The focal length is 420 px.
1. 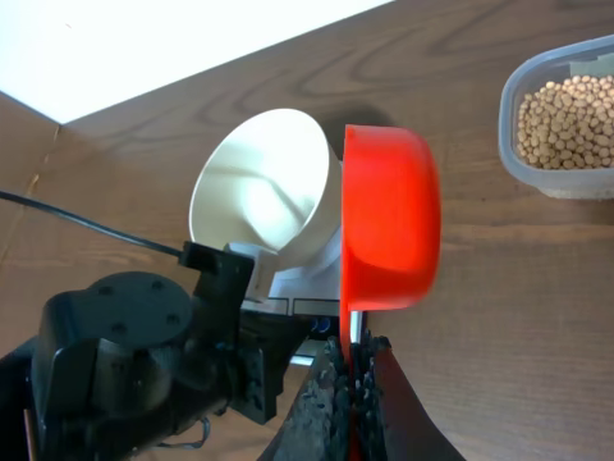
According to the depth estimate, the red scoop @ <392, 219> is 90 mm from the camera.
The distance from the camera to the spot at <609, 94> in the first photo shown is 293 mm.
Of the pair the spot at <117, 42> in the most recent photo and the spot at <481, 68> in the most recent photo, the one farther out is the spot at <117, 42> in the most recent photo.
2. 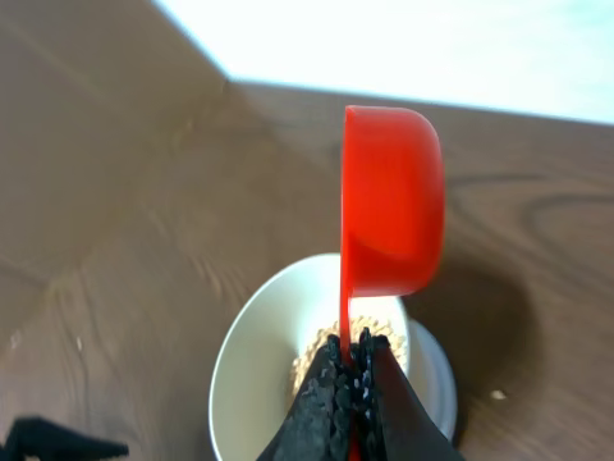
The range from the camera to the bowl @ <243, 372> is 342 mm.
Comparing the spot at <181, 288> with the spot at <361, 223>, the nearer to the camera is the spot at <361, 223>.
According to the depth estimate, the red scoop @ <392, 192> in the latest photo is 98 mm from the camera.
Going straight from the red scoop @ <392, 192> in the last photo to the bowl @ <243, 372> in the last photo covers 283 mm.
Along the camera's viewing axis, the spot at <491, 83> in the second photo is 402 mm out.
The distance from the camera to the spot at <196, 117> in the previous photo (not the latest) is 699 mm.
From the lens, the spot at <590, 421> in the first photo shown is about 271 mm away.
